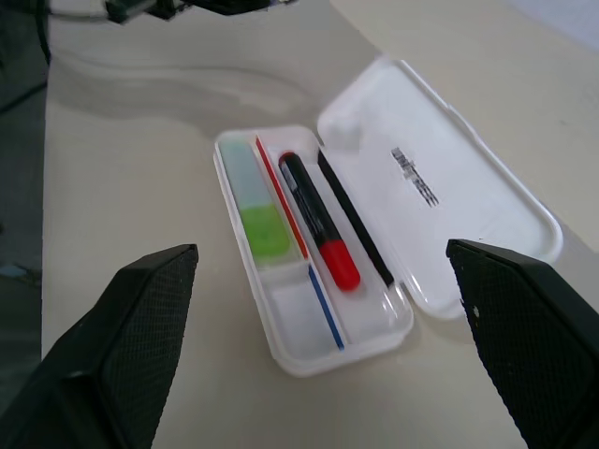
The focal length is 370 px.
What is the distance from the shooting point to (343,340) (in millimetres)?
217

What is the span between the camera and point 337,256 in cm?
24.0

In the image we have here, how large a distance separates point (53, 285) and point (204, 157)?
0.458 feet

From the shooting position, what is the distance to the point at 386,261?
9.86 inches

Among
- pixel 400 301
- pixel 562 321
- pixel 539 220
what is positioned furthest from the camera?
pixel 400 301

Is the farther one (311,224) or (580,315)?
(311,224)

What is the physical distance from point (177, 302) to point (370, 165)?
0.723 ft

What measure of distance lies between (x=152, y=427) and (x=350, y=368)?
6.38 inches

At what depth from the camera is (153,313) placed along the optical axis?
0.234 ft

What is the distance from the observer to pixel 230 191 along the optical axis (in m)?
0.26

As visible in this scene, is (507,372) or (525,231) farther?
(525,231)

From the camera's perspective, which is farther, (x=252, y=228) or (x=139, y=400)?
(x=252, y=228)

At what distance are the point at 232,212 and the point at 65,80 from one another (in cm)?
21.1

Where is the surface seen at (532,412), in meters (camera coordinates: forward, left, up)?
(0.066, -0.043, -0.034)

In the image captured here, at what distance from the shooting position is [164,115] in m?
0.32

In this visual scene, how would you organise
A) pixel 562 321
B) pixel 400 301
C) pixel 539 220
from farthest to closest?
1. pixel 400 301
2. pixel 539 220
3. pixel 562 321

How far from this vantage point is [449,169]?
23.2cm

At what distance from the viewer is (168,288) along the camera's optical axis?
81mm

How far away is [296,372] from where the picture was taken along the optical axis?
0.677 feet

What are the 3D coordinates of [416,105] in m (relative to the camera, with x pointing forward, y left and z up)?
(0.258, -0.085, 0.084)

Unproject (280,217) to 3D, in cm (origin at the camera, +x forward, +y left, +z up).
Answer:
(25.9, 1.0, 0.5)

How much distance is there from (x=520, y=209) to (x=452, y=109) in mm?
78

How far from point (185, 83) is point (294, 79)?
109mm
